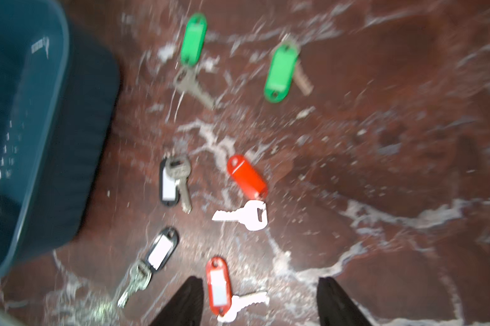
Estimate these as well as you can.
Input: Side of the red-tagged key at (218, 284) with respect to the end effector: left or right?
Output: left
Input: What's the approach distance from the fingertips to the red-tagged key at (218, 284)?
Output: around 7.0 cm
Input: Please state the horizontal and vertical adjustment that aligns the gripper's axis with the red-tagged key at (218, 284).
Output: 4.0 cm left, 9.8 cm down
